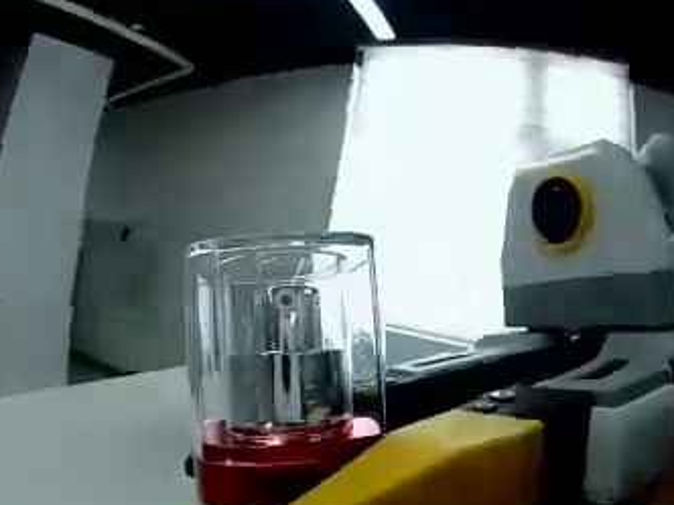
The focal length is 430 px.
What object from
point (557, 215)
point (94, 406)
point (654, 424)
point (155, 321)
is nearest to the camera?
point (654, 424)

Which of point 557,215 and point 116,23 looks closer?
point 557,215

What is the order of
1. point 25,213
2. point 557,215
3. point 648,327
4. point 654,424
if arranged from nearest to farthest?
point 654,424 < point 648,327 < point 557,215 < point 25,213

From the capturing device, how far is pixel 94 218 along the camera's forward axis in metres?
3.43

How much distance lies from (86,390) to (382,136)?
7.141 feet

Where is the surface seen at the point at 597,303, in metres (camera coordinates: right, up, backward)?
(0.087, -0.012, -0.124)

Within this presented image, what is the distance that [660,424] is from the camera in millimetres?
67

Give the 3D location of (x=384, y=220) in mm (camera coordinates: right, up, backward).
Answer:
(285, 199, -2572)

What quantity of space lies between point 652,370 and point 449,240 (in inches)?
94.47

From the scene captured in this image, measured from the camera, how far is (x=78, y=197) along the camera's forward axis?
105.32 inches

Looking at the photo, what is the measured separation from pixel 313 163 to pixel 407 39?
1048 mm

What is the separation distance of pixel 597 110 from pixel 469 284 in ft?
4.39

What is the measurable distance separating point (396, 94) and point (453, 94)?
36.1 cm

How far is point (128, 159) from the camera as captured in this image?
338.4cm

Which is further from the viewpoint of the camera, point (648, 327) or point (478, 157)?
point (478, 157)

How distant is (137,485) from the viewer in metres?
0.62

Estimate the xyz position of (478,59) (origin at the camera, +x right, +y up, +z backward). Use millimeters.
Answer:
(881, 1232, -2401)

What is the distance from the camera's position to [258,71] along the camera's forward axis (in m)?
2.98

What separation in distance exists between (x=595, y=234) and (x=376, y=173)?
2.54m

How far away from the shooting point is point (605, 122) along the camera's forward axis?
6.798 feet

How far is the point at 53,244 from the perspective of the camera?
252.4cm

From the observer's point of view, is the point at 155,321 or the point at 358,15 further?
the point at 155,321

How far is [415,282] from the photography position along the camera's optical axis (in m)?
2.47
